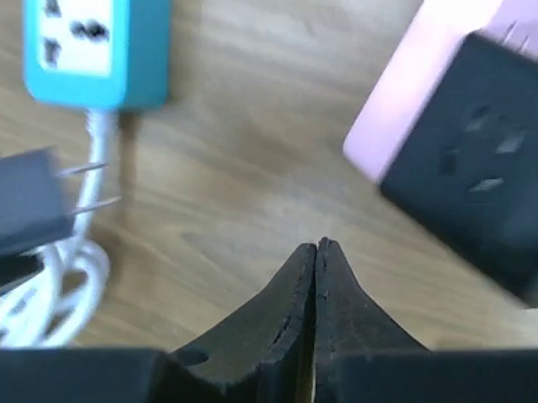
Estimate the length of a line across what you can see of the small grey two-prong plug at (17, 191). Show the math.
True size ≈ 2.8 cm
Edge pixels: (8, 157), (33, 248)
Apparent size = √((33 − 8)² + (248 − 157)²) = 94 px
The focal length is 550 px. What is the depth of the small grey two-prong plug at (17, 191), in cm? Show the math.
Depth = focal length × true size ÷ apparent size = 550 × 2.8 ÷ 94 = 16.4 cm
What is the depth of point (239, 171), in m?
0.242
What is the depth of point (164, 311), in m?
0.262
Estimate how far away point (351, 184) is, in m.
0.233
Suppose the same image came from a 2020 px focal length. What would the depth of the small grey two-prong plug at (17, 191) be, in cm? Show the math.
Depth = focal length × true size ÷ apparent size = 2020 × 2.8 ÷ 94 = 60.2 cm
